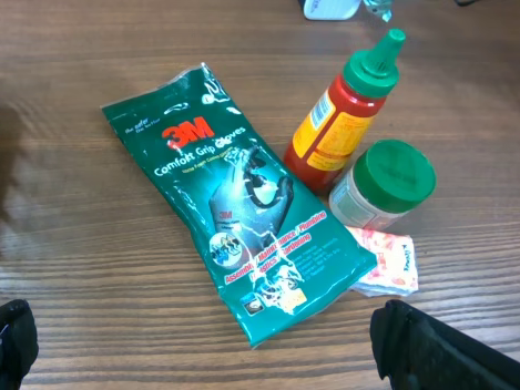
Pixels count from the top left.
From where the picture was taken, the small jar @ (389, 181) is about 31 cm away.
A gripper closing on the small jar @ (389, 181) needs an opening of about 6 cm.
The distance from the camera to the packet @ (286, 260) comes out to 32 cm.
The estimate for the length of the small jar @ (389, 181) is 9 cm.
